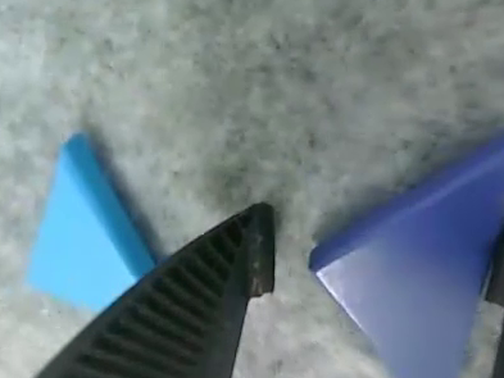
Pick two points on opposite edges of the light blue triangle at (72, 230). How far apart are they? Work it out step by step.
Physical span ≈ 2.2 cm
Edges: (30, 255), (125, 200)
Span in pixels = sqrt((125 - 30)^2 + (255 - 200)^2) = 110 px
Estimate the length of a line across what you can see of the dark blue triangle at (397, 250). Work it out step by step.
Physical span ≈ 3.0 cm
Edges: (338, 231), (488, 281)
Span in pixels = sqrt((488 - 338)^2 + (281 - 231)^2) = 158 px
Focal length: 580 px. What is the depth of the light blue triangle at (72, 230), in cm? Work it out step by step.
Distance from the camera = focal length * physical span / span in pixels = 580 * 2.2 / 110 = 11.6 cm
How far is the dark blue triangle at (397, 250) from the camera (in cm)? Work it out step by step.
Distance from the camera = focal length * physical span / span in pixels = 580 * 3.0 / 158 = 11.0 cm
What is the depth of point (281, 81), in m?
0.103
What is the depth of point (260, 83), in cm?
10.4
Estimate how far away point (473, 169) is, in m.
0.103
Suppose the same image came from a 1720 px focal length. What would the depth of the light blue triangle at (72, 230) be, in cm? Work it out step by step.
Distance from the camera = focal length * physical span / span in pixels = 1720 * 2.2 / 110 = 34.4 cm
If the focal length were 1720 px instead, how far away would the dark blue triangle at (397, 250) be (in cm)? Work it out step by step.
Distance from the camera = focal length * physical span / span in pixels = 1720 * 3.0 / 158 = 32.7 cm
